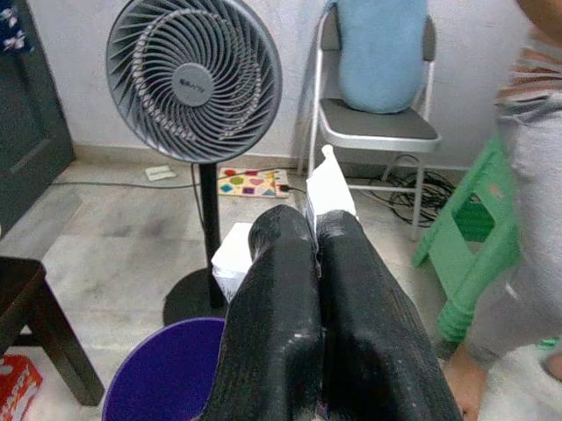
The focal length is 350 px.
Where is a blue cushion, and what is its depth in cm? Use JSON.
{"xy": [381, 65], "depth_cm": 113.4}
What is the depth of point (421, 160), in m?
1.241
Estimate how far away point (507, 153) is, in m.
0.728
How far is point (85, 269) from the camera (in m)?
1.030
